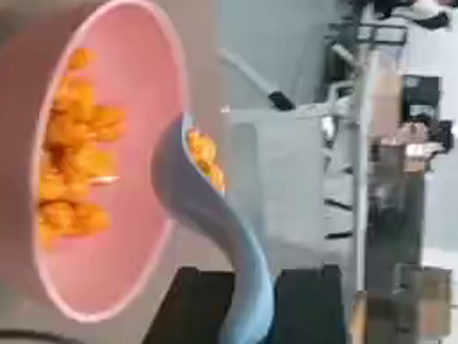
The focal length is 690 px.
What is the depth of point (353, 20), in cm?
743.3
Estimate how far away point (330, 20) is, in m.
6.904
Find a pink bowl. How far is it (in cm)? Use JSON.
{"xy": [88, 277], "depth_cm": 30.2}
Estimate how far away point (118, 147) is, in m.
0.349
